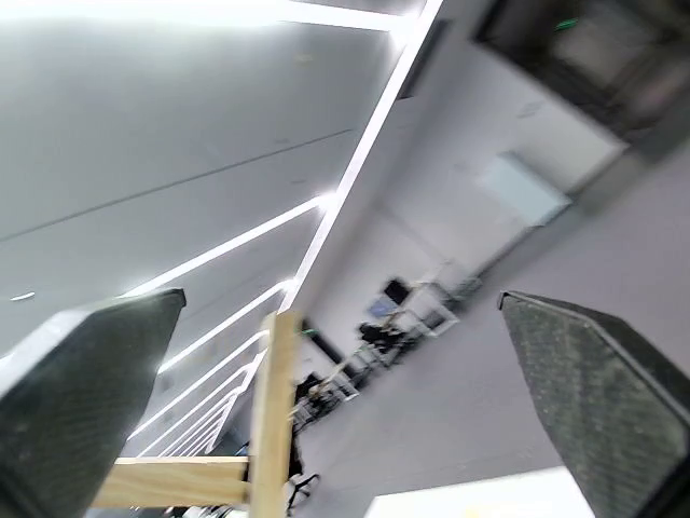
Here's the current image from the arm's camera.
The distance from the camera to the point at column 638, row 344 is 0.07 m.
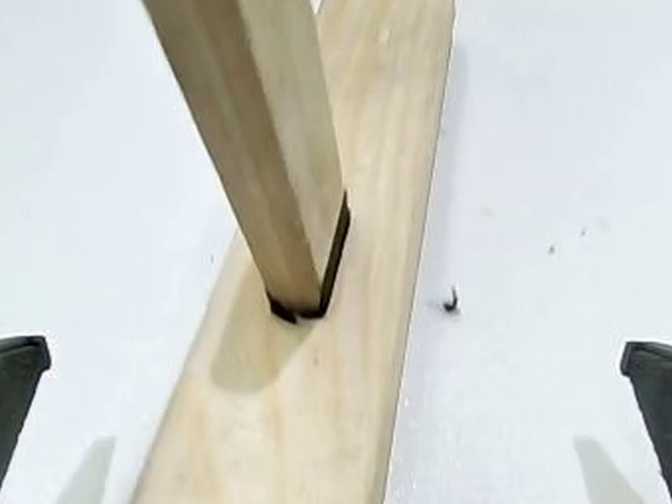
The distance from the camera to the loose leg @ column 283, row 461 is 0.09 m.
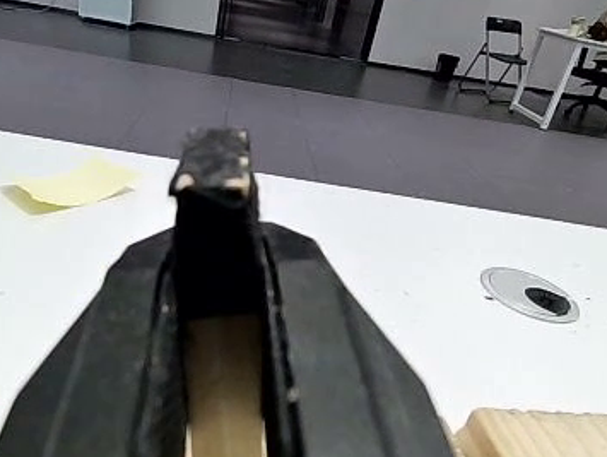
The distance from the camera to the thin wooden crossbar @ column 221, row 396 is 0.08 m.
